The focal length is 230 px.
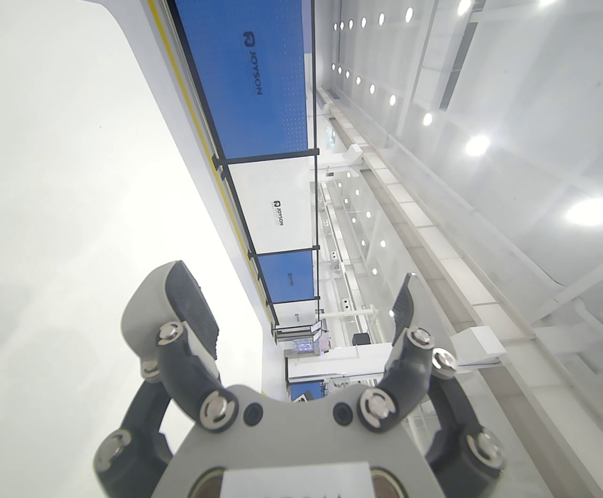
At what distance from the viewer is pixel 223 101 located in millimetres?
1940

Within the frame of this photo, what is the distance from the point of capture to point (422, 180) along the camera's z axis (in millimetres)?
5773

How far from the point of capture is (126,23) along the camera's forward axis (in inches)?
45.54

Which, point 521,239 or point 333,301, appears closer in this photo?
point 521,239

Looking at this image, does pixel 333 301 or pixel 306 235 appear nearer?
pixel 306 235

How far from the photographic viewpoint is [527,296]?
3752 mm

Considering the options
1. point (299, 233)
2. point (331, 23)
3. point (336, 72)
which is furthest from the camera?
point (336, 72)

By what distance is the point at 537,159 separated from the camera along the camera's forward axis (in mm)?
3299

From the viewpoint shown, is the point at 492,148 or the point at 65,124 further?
the point at 492,148

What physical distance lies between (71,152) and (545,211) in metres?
5.244

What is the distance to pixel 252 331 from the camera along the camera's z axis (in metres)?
0.798

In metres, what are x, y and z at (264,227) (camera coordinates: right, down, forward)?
(-0.504, -0.501, 2.931)

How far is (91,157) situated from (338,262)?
7.422m

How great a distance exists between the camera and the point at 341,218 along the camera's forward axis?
8.619 m

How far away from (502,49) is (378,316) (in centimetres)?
653.2

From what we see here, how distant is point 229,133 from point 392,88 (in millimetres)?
6735

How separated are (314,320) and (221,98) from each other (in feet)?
12.991

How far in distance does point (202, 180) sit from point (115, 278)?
2062mm

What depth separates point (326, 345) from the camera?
18.009 ft

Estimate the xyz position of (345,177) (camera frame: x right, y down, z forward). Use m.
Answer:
(1.795, -3.459, 8.448)

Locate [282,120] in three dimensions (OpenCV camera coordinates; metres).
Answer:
(-0.178, -1.399, 2.055)

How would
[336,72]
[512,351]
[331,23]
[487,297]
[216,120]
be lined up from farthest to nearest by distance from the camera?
[336,72], [331,23], [487,297], [512,351], [216,120]

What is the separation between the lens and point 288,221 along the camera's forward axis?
2.870 meters
